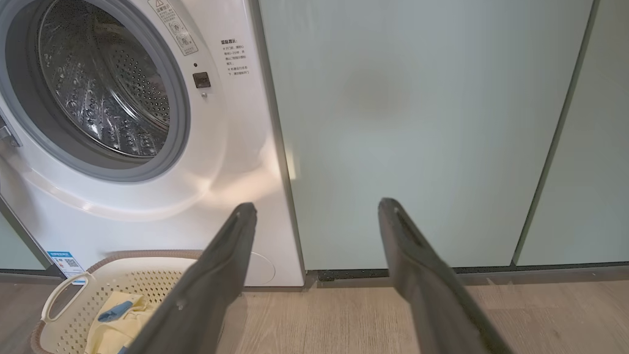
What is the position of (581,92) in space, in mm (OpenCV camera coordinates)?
(378, -120, 404)

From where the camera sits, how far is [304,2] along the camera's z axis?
0.364 metres

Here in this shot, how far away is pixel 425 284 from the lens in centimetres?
7.2

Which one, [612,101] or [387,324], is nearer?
[612,101]

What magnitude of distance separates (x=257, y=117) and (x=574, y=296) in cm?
73.8

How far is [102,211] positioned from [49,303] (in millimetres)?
182

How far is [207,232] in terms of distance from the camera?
59.2 centimetres

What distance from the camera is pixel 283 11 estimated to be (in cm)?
37.1

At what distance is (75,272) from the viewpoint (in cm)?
71.3

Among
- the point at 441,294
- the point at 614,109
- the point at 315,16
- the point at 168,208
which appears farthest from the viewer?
the point at 168,208

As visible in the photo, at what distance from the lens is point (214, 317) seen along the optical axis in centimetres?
7.3

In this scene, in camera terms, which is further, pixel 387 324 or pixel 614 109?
pixel 387 324

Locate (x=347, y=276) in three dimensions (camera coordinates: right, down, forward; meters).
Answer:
(0.072, 0.218, 0.658)

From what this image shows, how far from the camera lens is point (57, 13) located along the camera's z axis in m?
0.473

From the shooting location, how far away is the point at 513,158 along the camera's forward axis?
0.465m

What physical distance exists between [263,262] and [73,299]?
14.39 inches

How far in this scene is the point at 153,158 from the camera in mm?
529

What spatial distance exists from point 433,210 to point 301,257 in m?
0.279

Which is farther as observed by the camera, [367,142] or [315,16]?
[367,142]

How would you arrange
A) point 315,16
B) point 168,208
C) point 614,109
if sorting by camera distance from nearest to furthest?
point 315,16, point 614,109, point 168,208

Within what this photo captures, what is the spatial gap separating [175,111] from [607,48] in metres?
0.622

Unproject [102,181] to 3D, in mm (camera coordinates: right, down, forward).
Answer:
(-406, 10, 570)

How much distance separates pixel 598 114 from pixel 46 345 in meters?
0.944
